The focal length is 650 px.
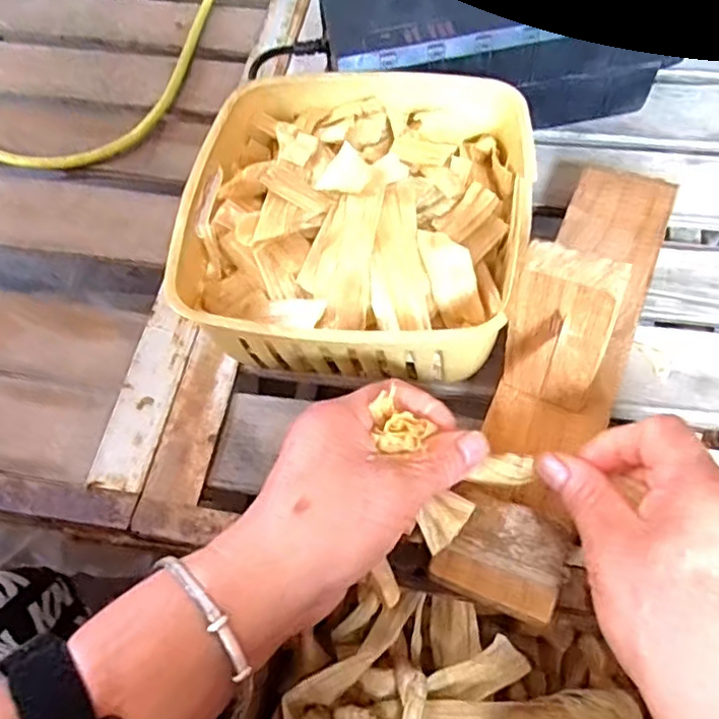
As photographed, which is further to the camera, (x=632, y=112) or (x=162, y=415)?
(x=632, y=112)

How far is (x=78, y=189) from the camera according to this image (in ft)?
1.574

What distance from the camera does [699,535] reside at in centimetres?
23.1

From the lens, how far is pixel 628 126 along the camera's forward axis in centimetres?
47.1

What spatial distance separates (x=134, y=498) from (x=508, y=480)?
0.205m

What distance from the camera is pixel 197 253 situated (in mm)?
360

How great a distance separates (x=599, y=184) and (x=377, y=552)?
0.277 meters

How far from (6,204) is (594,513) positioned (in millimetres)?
434

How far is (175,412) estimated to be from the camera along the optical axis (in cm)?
38.6

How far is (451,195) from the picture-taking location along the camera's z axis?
1.214 ft

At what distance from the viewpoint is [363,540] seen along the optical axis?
260 millimetres

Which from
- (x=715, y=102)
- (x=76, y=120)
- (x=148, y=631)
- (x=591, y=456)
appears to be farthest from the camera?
(x=76, y=120)

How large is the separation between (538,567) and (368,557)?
0.083 m

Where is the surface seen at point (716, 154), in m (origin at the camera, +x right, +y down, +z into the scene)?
(0.244, -0.140, 0.445)

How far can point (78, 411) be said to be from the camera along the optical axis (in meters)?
0.392

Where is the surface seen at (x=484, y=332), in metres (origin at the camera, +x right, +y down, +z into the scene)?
(0.061, -0.013, 0.316)

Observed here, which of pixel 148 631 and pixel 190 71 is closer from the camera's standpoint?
pixel 148 631

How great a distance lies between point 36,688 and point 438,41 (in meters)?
0.389

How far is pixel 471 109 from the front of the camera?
15.74 inches

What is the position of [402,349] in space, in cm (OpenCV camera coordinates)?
(2.2, -0.5, 32.8)

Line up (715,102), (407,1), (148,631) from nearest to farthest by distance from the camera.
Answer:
(148,631) < (407,1) < (715,102)

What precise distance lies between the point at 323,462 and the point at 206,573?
6.2cm

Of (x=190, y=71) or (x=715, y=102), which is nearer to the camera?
(x=715, y=102)
